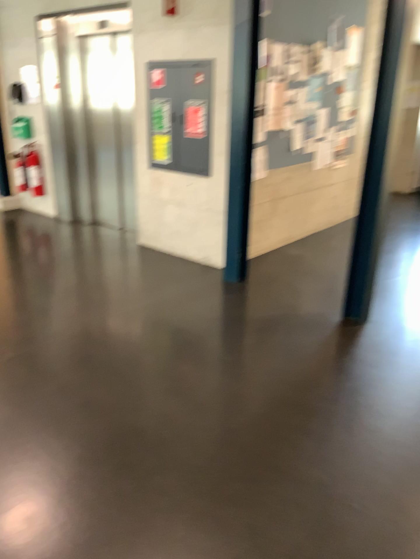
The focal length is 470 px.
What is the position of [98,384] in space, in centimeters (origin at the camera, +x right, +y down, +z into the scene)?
(-61, 62, 260)

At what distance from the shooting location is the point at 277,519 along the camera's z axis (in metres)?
1.80

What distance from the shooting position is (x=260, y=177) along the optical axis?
442 centimetres

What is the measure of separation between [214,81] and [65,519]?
3.39 meters

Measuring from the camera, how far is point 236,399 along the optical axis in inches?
98.7

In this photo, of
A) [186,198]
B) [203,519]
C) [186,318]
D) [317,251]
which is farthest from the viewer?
[317,251]

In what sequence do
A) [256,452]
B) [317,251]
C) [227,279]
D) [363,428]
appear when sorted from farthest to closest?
[317,251]
[227,279]
[363,428]
[256,452]

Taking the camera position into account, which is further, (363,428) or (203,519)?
(363,428)

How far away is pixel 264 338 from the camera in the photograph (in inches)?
123

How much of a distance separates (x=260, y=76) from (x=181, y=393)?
2.86 meters

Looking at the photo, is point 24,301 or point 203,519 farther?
point 24,301

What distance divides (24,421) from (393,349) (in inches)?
88.5

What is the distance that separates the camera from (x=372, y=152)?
10.2 feet

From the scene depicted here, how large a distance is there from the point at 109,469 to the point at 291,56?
3.88m

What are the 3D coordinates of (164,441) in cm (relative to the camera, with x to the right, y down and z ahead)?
(-21, 79, 219)

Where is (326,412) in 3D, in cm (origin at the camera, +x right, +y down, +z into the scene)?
(60, 72, 242)

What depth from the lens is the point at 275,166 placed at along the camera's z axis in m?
4.60

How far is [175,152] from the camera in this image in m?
4.44

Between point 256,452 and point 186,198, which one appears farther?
point 186,198

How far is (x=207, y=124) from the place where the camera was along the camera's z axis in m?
4.09

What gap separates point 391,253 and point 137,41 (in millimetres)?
3293

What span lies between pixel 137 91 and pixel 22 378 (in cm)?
310

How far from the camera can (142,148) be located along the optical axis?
4738mm
